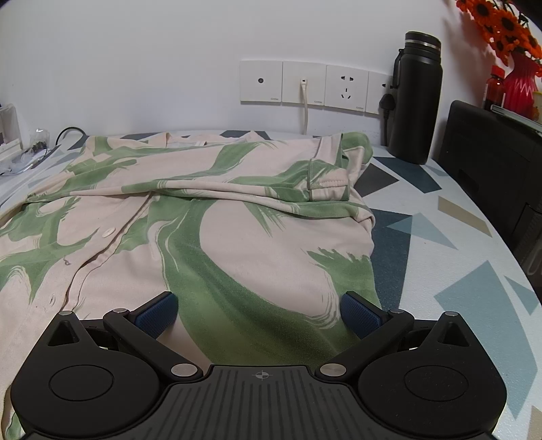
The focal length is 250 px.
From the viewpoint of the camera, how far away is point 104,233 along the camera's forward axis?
20.7 cm

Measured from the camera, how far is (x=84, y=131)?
573 millimetres

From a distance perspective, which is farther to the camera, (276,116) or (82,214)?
(276,116)

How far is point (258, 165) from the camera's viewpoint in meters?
0.28

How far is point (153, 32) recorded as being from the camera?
1.302ft

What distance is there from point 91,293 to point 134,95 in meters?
0.55

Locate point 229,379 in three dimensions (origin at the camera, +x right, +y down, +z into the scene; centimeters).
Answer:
(-0.7, 3.5, 5.4)

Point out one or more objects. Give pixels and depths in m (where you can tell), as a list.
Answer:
- black box (491, 162)
- black flask (416, 97): 0.328 m

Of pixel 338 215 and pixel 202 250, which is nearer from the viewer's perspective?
pixel 202 250

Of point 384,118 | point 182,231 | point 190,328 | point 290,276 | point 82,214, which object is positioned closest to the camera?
point 190,328

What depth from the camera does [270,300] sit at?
145 mm

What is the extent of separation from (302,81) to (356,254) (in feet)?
1.34

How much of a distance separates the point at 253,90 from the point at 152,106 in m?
0.25

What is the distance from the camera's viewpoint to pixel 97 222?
22.5 centimetres

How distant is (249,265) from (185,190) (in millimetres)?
120

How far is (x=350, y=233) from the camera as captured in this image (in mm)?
204

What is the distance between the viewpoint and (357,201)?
231mm

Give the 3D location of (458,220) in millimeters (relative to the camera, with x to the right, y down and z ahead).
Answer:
(249, -19, 244)
